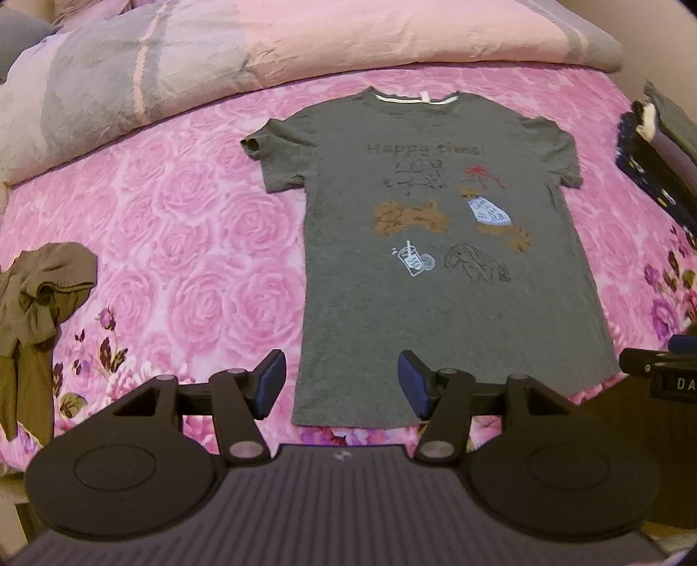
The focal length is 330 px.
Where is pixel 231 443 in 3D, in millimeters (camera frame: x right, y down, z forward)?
(-25, 35, 65)

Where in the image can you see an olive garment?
(39, 300)

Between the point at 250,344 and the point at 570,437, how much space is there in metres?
0.412

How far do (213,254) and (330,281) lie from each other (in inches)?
7.46

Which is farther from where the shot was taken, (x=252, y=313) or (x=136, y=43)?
(x=136, y=43)

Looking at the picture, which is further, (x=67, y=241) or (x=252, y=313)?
(x=67, y=241)

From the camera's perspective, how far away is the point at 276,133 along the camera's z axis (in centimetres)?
55.1

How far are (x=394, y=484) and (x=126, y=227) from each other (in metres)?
0.626

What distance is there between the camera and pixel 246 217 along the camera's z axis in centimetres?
49.9

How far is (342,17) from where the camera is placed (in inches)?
21.87

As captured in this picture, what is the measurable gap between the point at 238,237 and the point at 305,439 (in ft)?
1.015

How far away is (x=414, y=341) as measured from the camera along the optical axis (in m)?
0.416

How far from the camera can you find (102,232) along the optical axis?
0.508m

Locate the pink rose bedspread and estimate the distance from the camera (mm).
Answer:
[183,209], 511 mm

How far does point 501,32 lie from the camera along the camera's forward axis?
0.557 metres

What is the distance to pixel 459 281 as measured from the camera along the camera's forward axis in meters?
0.440

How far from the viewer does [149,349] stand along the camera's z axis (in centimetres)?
42.6

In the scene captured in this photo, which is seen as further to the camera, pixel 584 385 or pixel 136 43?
pixel 136 43

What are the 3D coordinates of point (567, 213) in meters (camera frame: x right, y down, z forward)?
(0.397, -0.126, 0.468)
